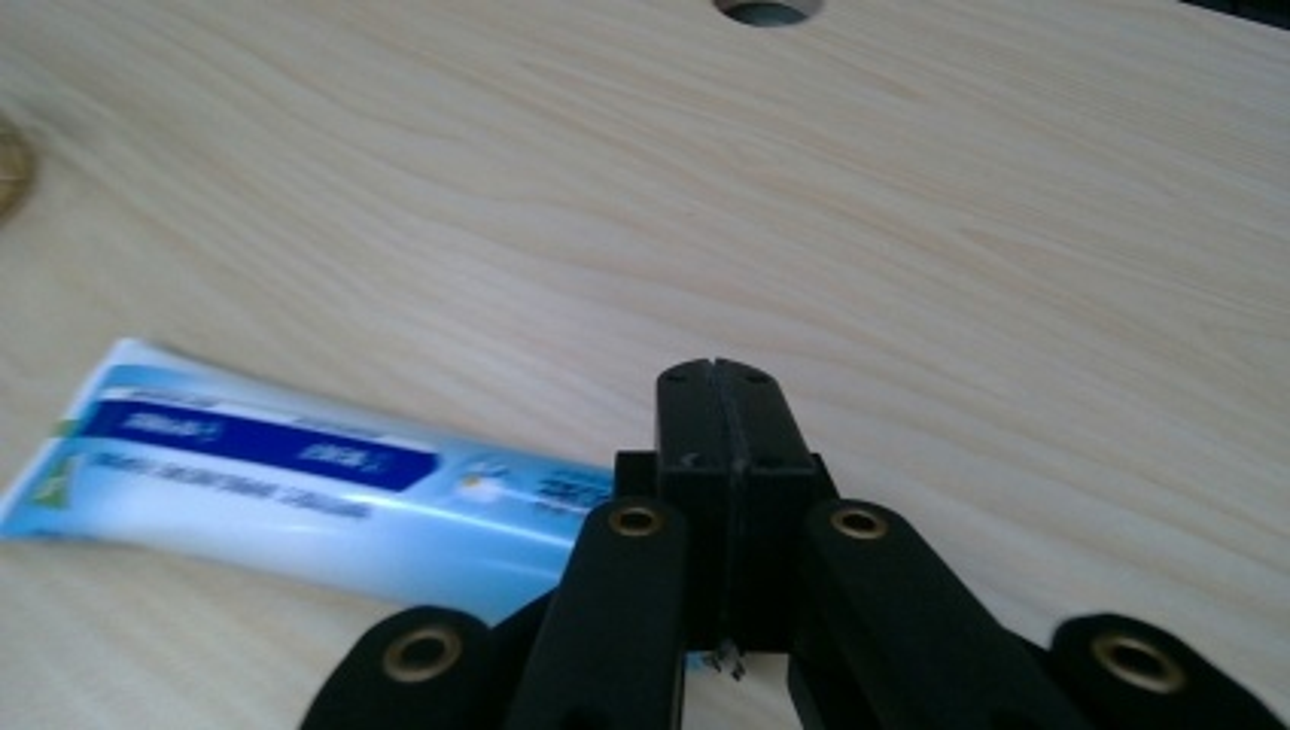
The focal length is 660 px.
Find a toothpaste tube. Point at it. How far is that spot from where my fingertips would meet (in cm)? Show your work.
Where the fingertips would meet: pixel (695, 415), depth ≈ 11.2 cm
Toothpaste tube: pixel (199, 463), depth ≈ 15.6 cm
Forward = object depth − fingertip depth = 15.6 − 11.2 = 4.4 cm
Right of the fingertips ≈ -11.4 cm
Down from the fingertips ≈ 1.5 cm
Total distance = √(forward² + right² + down²) = √(4.4² + (-11.4)² + 1.5²) = 12.3 cm
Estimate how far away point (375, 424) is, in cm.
16.8
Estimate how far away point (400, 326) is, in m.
0.197
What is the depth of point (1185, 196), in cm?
21.5
